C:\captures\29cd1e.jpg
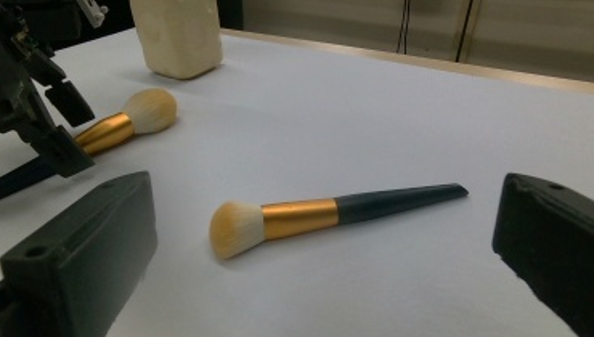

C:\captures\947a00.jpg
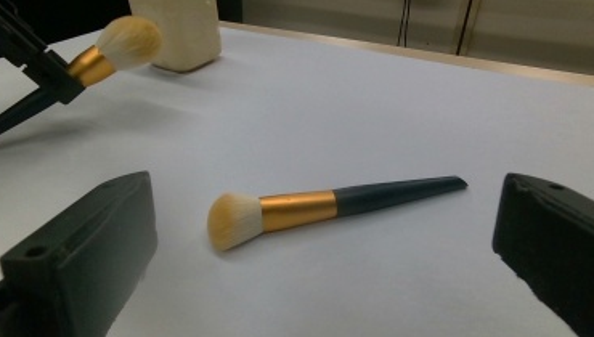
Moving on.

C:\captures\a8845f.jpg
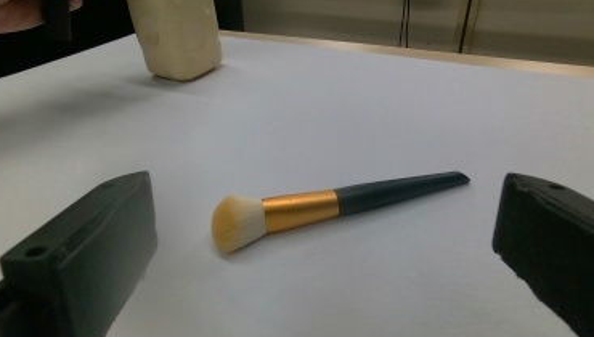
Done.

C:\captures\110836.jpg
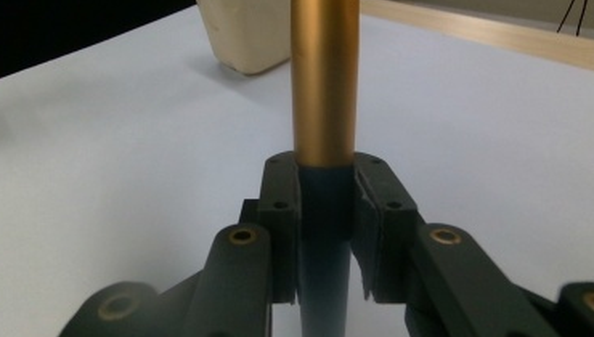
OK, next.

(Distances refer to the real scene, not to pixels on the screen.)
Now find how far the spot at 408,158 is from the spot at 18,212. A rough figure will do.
~286 mm
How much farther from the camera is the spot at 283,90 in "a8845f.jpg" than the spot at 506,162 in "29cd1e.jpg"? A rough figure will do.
118 mm
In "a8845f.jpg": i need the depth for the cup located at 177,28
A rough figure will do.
~390 mm
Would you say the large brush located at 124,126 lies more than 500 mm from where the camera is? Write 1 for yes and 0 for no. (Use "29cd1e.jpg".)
0
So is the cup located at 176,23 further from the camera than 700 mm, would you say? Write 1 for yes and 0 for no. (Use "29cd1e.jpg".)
0
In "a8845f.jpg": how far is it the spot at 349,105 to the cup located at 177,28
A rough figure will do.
~215 mm
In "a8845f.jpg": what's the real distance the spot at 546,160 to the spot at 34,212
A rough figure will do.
~372 mm
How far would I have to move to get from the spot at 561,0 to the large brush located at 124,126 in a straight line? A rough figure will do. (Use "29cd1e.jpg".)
~1471 mm
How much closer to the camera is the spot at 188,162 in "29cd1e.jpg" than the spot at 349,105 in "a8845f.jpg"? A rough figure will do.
66 mm
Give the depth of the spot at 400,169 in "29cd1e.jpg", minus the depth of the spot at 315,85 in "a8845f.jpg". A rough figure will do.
-126 mm
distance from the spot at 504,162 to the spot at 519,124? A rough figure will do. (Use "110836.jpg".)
~44 mm
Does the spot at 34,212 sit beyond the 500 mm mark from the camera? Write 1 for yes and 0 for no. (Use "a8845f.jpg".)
0
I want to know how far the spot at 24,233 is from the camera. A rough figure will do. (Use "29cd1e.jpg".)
~223 mm
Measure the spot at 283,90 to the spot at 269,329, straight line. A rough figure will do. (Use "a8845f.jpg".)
~277 mm
